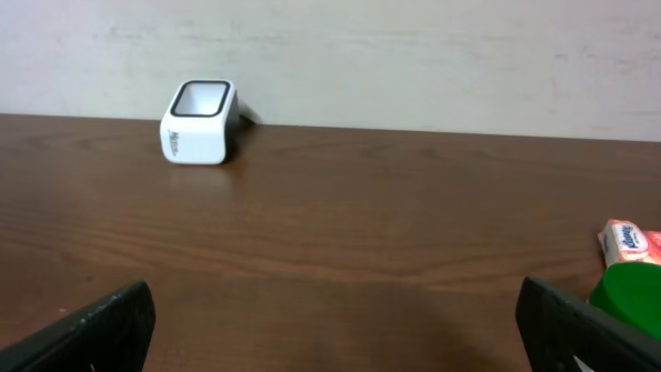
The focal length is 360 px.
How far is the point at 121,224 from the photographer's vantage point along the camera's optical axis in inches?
15.35

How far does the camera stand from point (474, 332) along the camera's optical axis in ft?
0.916

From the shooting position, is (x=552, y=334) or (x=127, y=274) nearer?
(x=552, y=334)

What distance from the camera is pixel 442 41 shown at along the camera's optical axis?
1.736 ft

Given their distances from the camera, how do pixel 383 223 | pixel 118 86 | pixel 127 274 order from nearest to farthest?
pixel 127 274 → pixel 383 223 → pixel 118 86

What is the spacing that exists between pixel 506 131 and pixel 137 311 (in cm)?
62.2

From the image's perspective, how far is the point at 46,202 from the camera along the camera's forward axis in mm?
424

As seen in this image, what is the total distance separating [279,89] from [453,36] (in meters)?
0.279

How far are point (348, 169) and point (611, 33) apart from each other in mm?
424

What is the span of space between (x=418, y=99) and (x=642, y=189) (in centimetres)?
31.9

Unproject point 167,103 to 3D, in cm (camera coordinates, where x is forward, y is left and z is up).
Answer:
(62.0, 28.2, 14.2)

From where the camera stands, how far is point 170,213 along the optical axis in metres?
0.408

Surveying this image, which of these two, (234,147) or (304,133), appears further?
(304,133)

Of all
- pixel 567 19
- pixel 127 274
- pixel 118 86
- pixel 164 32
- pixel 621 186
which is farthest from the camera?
pixel 118 86

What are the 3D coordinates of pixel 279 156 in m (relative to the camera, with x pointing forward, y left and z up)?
(0.526, 0.074, 0.044)

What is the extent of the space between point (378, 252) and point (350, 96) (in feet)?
1.012

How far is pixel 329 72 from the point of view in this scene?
564 millimetres

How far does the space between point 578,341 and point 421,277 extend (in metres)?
0.260

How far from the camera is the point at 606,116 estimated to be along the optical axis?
56.6 centimetres

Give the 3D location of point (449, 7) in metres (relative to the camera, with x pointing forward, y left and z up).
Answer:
(0.505, -0.169, 0.254)

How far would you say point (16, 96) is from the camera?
645mm

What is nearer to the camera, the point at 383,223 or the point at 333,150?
the point at 383,223

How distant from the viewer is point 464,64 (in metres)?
0.545
